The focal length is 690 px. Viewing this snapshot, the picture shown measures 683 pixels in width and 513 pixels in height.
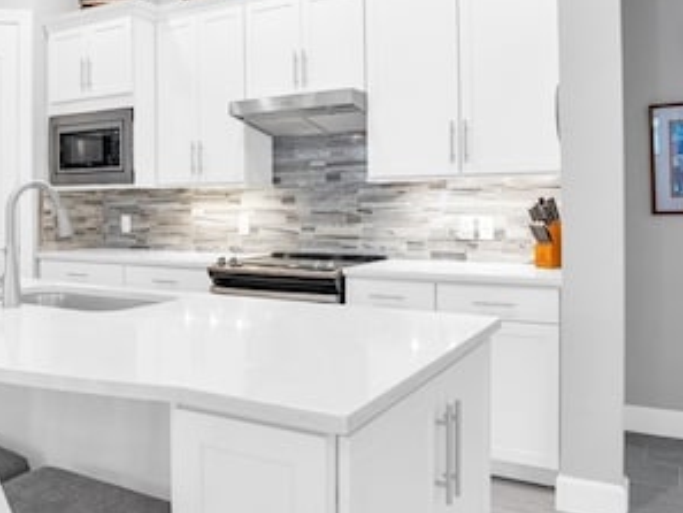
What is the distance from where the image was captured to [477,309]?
313 cm

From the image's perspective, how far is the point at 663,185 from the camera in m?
3.77

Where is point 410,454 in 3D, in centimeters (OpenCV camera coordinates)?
(12, 37, 137)

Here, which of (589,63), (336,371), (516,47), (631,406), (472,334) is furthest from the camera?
(631,406)

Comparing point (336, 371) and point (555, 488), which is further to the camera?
point (555, 488)

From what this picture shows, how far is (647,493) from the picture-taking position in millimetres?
3132

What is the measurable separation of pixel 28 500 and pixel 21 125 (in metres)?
3.49

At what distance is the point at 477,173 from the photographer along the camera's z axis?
3.43 metres

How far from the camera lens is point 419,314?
76.8 inches

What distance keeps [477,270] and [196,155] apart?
1.82 meters

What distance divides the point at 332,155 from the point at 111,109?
1429 mm

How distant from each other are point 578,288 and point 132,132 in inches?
106

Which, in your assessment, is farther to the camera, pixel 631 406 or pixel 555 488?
pixel 631 406

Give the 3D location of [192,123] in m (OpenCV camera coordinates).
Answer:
(-0.92, -0.82, 4.11)

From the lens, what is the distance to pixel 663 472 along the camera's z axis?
132 inches

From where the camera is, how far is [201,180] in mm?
4114

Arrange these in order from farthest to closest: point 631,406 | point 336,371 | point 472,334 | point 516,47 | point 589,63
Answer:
point 631,406 → point 516,47 → point 589,63 → point 472,334 → point 336,371

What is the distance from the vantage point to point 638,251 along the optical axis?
3.84m

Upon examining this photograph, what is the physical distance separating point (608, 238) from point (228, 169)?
2106 millimetres

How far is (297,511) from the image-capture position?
44.3 inches

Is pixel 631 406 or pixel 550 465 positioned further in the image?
pixel 631 406

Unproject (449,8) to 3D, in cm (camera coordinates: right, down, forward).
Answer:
(51, -121, 340)

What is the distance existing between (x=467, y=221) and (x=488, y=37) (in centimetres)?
94
